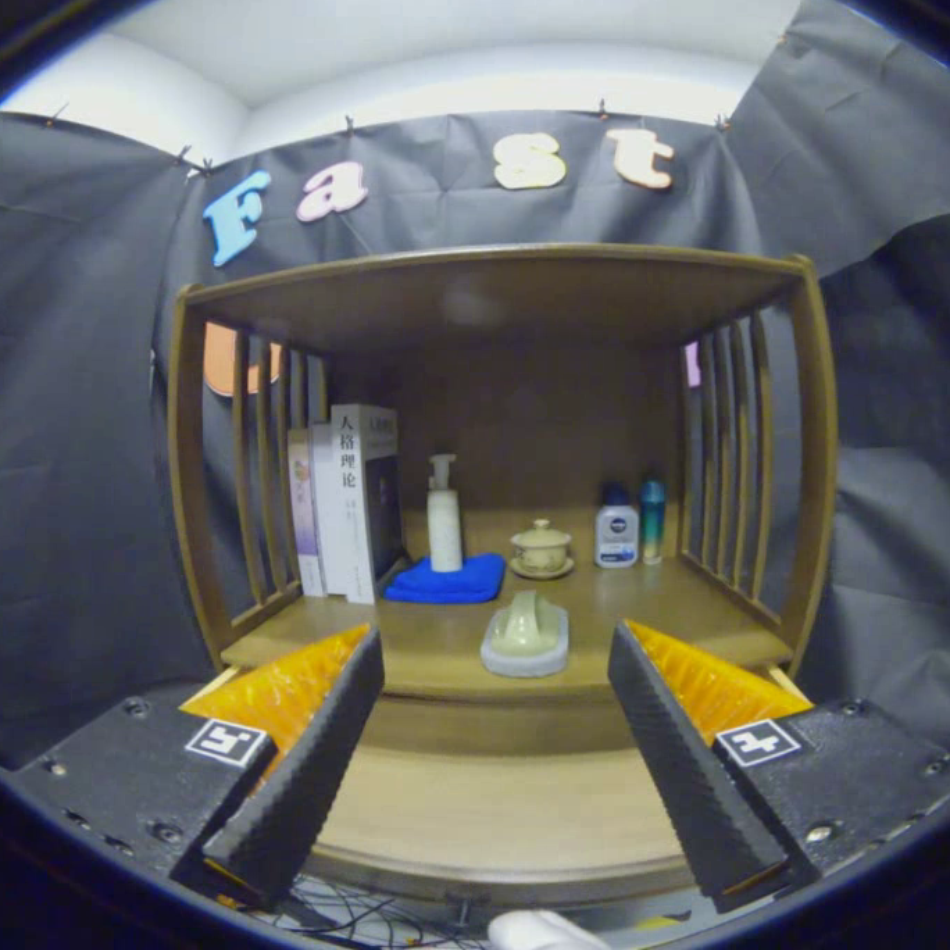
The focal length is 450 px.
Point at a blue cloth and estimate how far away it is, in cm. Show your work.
Pixel: (420, 584)
Edge pixels: (388, 584), (502, 576)
Span in the image = √((502 - 388)² + (584 - 576)²) = 114 px
Actual span ≈ 14.2 cm
Distance from the camera = focal length · actual span / span in the image = 450 · 14.2 / 114 = 56.1 cm
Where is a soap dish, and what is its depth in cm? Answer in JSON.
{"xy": [525, 667], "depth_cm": 32.4}
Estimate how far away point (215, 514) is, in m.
1.038
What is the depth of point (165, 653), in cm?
91.2
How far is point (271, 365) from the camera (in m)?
0.520
